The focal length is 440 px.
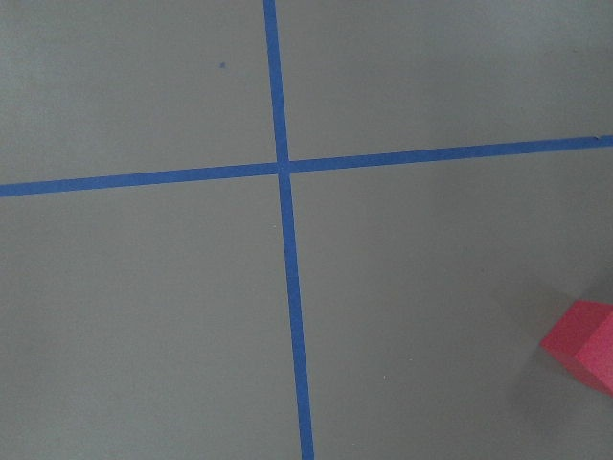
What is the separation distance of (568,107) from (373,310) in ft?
0.792

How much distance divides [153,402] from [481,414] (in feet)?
0.887

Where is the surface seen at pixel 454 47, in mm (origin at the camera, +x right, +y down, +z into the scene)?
(127, -159, 382)

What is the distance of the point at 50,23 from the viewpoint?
14.88 inches

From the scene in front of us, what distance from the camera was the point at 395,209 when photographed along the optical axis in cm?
37.5

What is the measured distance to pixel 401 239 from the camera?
0.374m

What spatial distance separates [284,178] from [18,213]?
0.224 m

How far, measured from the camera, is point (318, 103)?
378 mm

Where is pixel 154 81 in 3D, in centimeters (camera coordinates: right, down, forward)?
(-12.9, -12.7, 37.7)

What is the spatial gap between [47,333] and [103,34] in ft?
0.837

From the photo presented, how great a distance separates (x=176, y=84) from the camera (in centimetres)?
37.7

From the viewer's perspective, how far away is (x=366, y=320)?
37.0 cm

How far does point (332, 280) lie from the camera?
1.218ft

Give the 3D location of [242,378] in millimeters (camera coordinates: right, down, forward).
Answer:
(-52, 120, 367)

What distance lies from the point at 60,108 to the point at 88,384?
0.232 metres

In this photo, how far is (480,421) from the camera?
0.367 metres

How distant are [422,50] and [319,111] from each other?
4.09 inches

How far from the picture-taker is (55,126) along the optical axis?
0.374 m
